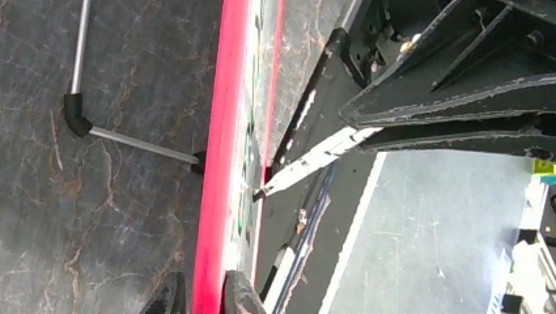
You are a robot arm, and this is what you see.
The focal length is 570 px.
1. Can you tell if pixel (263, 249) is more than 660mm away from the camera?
no
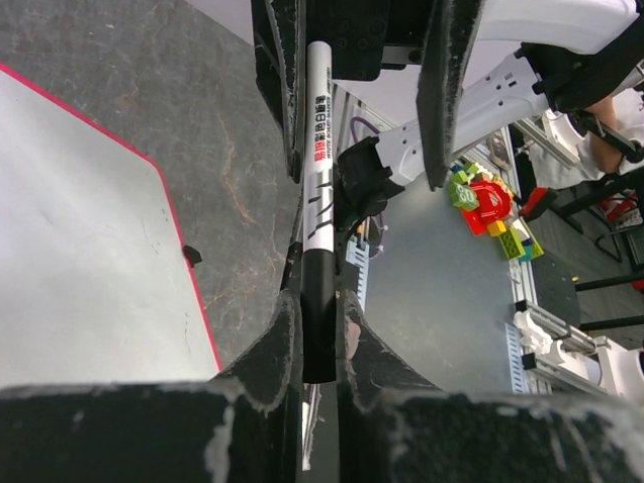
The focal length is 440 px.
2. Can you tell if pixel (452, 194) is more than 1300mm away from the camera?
no
